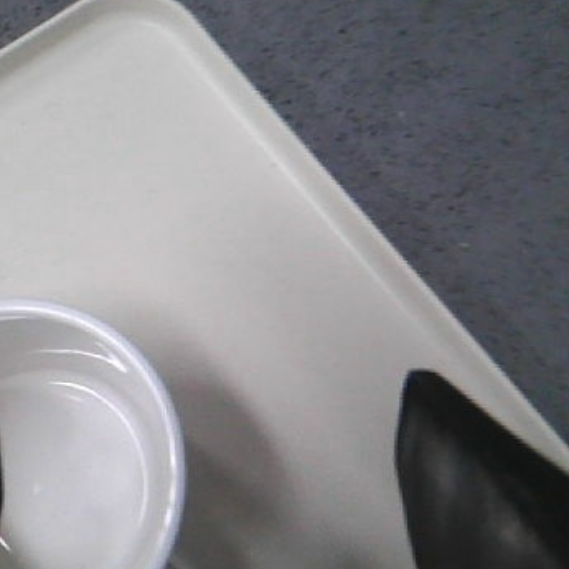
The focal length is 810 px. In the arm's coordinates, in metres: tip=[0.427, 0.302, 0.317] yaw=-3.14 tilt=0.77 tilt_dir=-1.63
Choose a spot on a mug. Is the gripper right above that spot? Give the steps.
Mug: at (66, 424)
Where the gripper would land: (191, 505)
Offset right in the image ≈ -0.043 m
Offset up in the image ≈ 0.035 m
Image right, in the arm's axes = (cos(yaw), sin(yaw)) = (cos(-3.14), sin(-3.14)) = (-1.000, -0.002)
Image up, in the arm's axes = (-sin(yaw), cos(yaw)) = (0.002, -1.000)
Move = offset right * image right + offset up * image up = -0.043 * (-1.000, -0.002) + 0.035 * (0.002, -1.000) = (0.043, -0.035) m
Goal = tip + move = (0.427, 0.302) + (0.043, -0.035) = (0.470, 0.267) m
Distance to move = sqrt(0.043^2 + (-0.035)^2) = 0.055 m
Lined up (within 0.02 m)? 0.055 >= 0.02, so no
